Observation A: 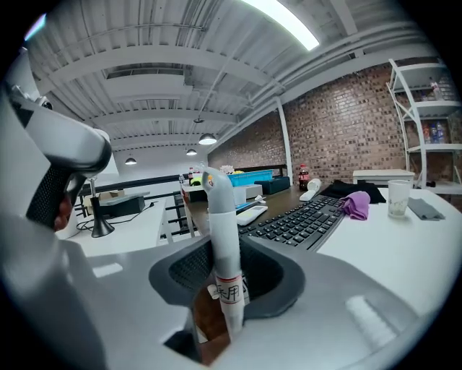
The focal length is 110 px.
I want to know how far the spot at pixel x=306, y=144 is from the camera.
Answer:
6.0 ft
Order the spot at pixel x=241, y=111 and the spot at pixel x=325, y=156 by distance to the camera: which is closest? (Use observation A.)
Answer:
The spot at pixel x=325, y=156
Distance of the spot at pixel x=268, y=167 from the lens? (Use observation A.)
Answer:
6.8 ft
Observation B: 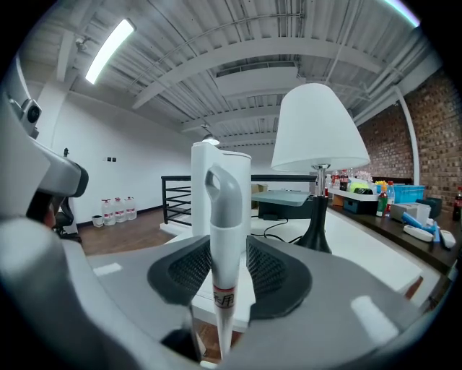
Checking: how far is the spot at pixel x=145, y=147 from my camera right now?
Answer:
7.9 ft
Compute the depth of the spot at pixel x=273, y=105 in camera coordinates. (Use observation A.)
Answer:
7.4 ft
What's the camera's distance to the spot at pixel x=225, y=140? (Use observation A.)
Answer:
15.0 ft
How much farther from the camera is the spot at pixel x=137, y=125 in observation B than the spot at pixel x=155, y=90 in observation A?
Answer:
2.1 ft
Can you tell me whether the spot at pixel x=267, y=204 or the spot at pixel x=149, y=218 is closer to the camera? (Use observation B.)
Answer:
The spot at pixel x=267, y=204
